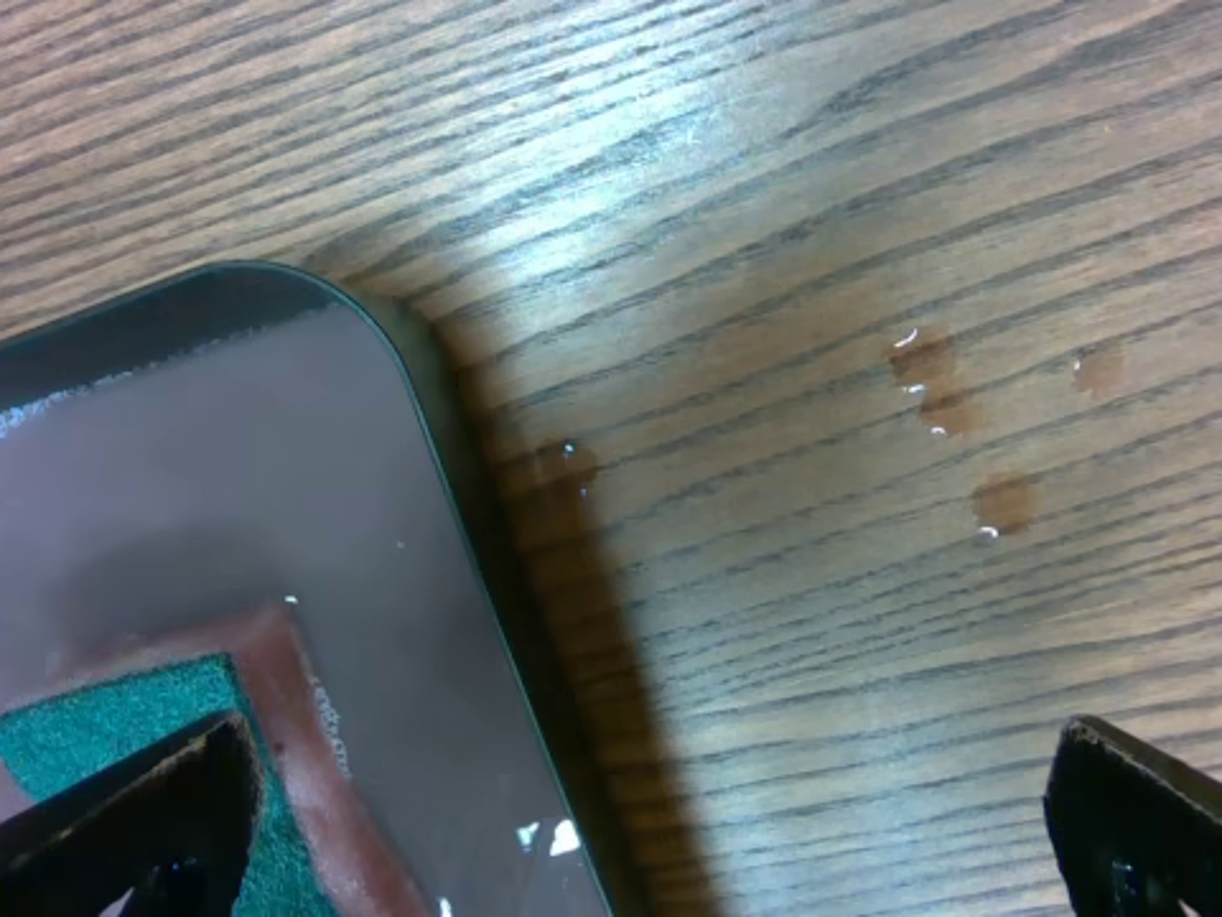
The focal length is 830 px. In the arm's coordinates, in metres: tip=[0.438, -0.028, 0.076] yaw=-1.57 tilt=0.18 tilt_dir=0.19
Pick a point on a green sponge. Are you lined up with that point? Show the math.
Green sponge: pixel (87, 727)
Going straight down, the gripper lands at: (663, 526)
Gap right in the picture ≈ -0.125 m
Gap up in the picture ≈ -0.045 m
Picture right, in the arm's axes = (cos(yaw), sin(yaw)) = (cos(-1.57), sin(-1.57)) = (0.001, -1.000)
Picture up, in the arm's axes = (-sin(yaw), cos(yaw)) = (1.000, 0.001)
Move = gap right × picture right + gap up × picture up = -0.125 × (0.001, -1.000) + (-0.045) × (1.000, 0.001) = (-0.045, 0.125) m
Goal = tip + move = (0.438, -0.028) + (-0.045, 0.125) = (0.393, 0.097) m
Length of the move = √((-0.045)² + 0.125²) = 0.133 m
Lined up (within 0.02 m)? 0.133 ≥ 0.02, so no
